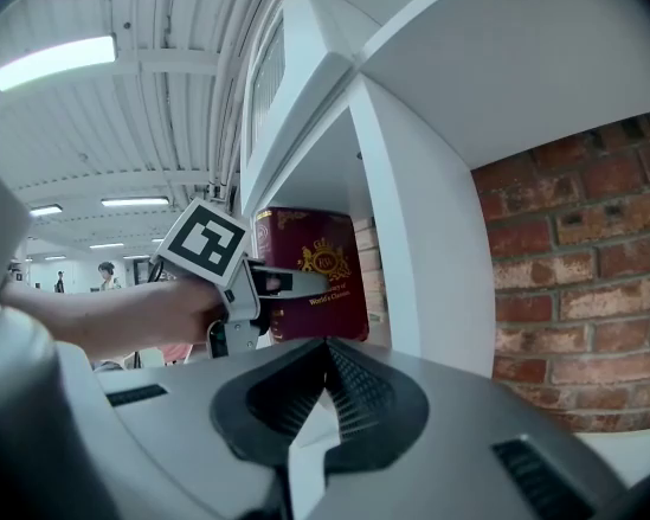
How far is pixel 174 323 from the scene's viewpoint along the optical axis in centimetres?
12.9

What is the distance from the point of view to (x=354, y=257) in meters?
0.292

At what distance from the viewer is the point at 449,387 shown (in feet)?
0.160

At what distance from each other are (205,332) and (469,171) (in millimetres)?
374

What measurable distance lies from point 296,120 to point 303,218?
0.139 m

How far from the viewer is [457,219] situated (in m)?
0.113

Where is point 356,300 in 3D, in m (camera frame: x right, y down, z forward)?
(0.051, 0.065, 0.281)

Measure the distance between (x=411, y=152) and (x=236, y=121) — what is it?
6.146ft

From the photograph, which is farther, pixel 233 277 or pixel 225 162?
pixel 225 162

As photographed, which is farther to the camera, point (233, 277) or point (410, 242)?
point (233, 277)

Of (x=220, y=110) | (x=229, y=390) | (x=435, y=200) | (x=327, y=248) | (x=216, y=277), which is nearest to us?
(x=229, y=390)

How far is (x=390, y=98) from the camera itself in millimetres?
84

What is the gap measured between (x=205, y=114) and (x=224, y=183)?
97.6cm

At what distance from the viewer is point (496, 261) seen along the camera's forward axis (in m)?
0.232

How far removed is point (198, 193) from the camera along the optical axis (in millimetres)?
2963

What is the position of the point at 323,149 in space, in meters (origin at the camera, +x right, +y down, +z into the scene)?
(-0.001, -0.086, 0.126)

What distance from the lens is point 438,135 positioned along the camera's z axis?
0.423 feet
